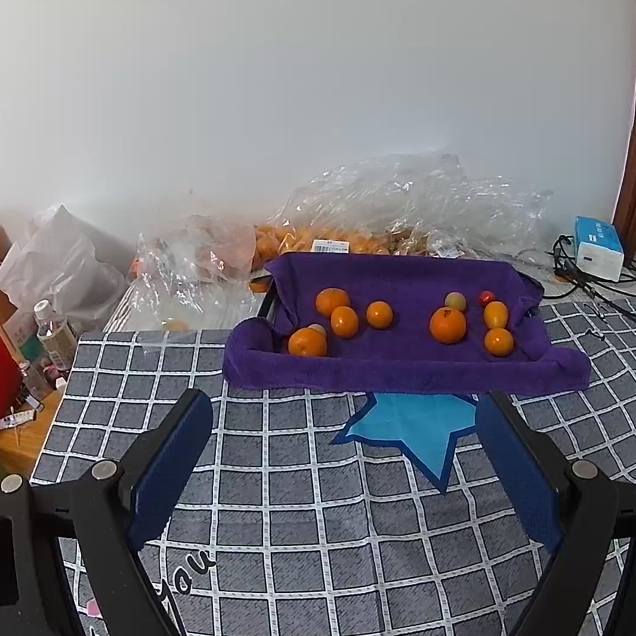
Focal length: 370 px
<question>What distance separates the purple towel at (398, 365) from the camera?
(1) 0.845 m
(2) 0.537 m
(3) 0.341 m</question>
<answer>3</answer>
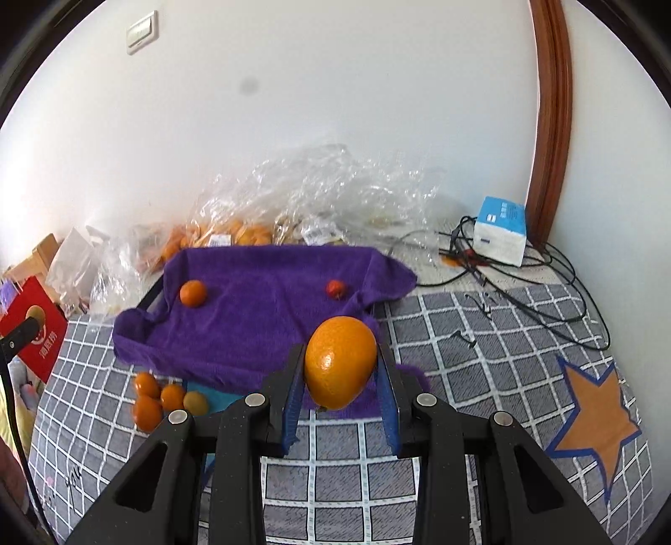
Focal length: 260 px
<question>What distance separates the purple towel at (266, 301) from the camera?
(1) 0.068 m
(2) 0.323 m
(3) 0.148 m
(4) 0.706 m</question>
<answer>2</answer>
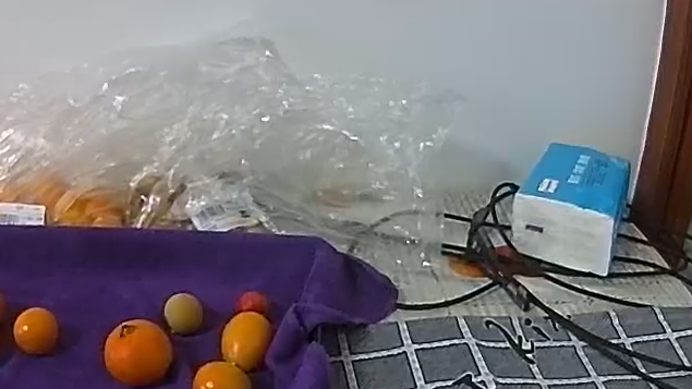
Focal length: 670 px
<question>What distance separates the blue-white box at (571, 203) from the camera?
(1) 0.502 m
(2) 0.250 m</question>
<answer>1</answer>
